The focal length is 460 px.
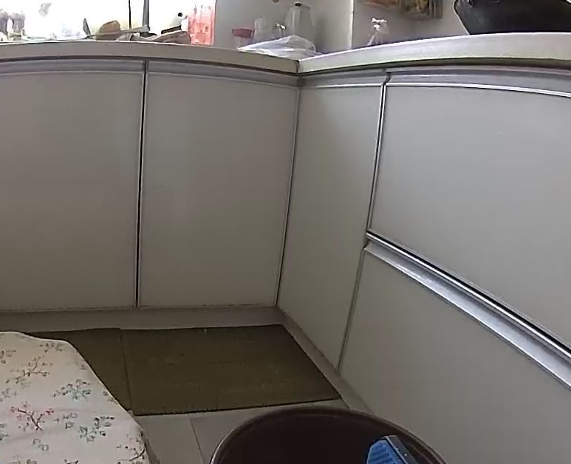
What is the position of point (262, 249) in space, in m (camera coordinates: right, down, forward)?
(-0.063, 0.048, 1.261)

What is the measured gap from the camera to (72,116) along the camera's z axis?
98.3 cm

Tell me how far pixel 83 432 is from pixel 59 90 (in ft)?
2.745

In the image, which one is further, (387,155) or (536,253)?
(387,155)

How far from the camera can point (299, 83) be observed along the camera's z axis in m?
1.187

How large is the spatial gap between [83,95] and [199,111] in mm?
287

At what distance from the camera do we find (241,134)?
1160 millimetres

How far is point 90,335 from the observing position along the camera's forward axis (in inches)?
44.53

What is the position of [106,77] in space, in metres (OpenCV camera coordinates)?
(-0.405, -0.386, 0.997)

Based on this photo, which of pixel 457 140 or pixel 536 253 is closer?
pixel 536 253

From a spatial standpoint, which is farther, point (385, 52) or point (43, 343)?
point (385, 52)

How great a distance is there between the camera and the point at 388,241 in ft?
2.761

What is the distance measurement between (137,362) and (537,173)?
3.130 ft

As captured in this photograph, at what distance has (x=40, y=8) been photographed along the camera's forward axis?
136.6cm

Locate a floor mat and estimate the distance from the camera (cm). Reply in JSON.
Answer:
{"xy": [222, 367], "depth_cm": 108.7}

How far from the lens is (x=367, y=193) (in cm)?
91.4

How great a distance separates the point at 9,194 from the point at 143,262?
38.9 cm

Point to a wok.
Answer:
(525, 12)

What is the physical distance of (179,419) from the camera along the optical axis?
86.2 cm
